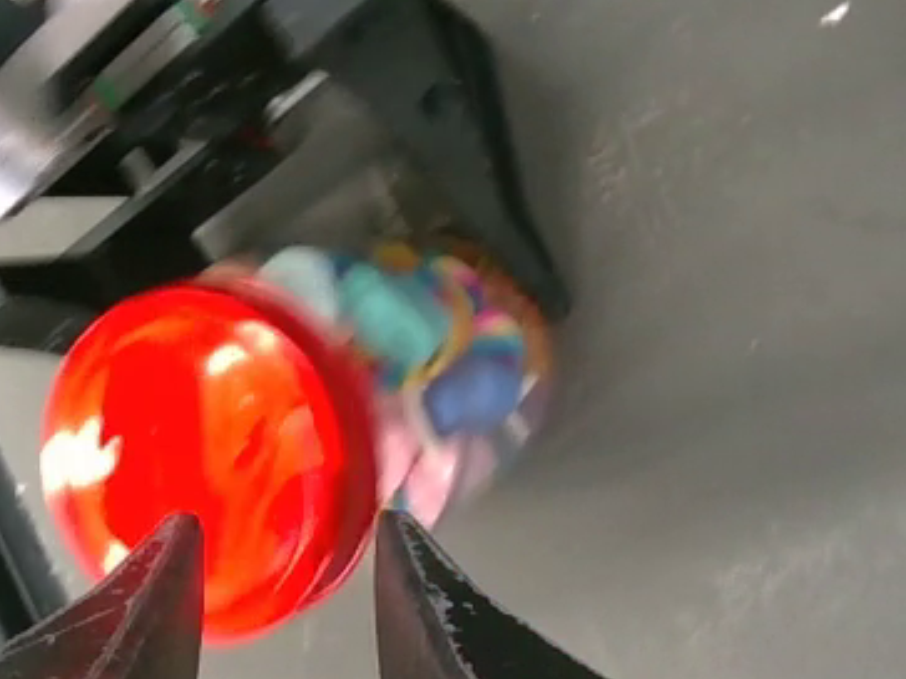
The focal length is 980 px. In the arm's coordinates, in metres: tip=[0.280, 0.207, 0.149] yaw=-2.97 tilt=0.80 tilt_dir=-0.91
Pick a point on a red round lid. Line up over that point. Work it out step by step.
Red round lid: pixel (200, 401)
Spot straight below the gripper: (312, 521)
Gap right in the picture ≈ -0.022 m
Gap up in the picture ≈ 0.017 m
Picture right, in the arm's axes = (cos(yaw), sin(yaw)) = (cos(-2.97), sin(-2.97)) = (-0.985, -0.171)
Picture up, in the arm's axes = (-sin(yaw), cos(yaw)) = (0.171, -0.985)
Move = gap right × picture right + gap up × picture up = -0.022 × (-0.985, -0.171) + 0.017 × (0.171, -0.985) = (0.025, -0.013) m
Goal = tip + move = (0.280, 0.207) + (0.025, -0.013) = (0.305, 0.194) m
Distance to move = √(0.025² + (-0.013)²) = 0.028 m
Already lined up (within 0.02 m)? 0.028 ≥ 0.02, so no
